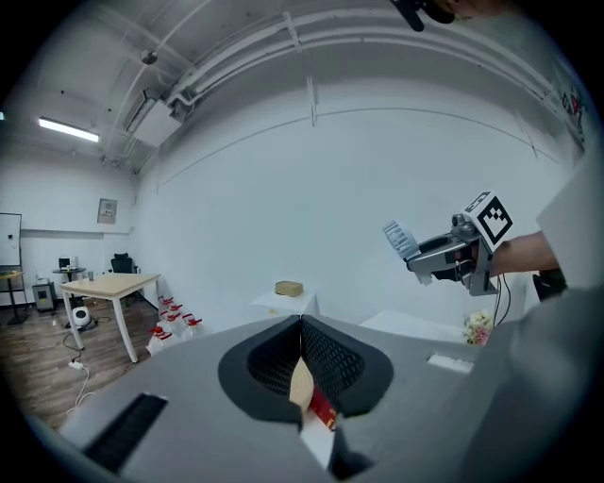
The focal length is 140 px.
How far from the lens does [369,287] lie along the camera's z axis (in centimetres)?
81.7

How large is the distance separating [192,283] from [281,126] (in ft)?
5.868

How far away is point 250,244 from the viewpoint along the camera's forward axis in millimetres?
1071

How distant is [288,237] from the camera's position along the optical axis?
0.976m

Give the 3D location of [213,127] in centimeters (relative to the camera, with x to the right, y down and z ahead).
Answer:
(-109.8, -144.3, 130.8)

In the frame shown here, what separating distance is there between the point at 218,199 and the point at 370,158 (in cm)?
130.3

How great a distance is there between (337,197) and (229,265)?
1.007 m

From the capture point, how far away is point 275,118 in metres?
1.039

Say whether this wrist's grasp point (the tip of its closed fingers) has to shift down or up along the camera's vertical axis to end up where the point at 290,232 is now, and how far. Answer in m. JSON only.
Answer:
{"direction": "up", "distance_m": 0.132}

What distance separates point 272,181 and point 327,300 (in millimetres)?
944

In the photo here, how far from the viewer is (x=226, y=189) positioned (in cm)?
116.7

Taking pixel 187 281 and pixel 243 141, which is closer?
pixel 243 141

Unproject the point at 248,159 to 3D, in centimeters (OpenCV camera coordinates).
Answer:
(-47.0, -73.8, 110.2)

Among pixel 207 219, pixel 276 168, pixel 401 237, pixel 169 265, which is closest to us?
pixel 401 237

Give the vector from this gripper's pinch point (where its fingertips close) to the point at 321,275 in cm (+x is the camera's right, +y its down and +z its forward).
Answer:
(11.4, 15.4, 79.6)

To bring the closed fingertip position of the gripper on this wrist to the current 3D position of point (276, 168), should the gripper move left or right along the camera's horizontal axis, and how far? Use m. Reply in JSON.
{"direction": "left", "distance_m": 0.204}

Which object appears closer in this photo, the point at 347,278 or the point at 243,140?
the point at 347,278

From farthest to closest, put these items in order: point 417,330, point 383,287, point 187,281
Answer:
1. point 187,281
2. point 383,287
3. point 417,330

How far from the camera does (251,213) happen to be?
1.073m

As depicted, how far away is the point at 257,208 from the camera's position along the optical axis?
3.470ft

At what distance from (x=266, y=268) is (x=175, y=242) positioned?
4.614ft

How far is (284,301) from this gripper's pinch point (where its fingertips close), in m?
0.663

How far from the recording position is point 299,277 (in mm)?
949

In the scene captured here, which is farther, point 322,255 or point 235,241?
point 235,241

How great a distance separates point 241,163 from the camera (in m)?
1.126

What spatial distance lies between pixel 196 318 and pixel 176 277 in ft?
1.935

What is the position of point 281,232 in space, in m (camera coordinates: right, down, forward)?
(-0.146, -0.080, 0.992)
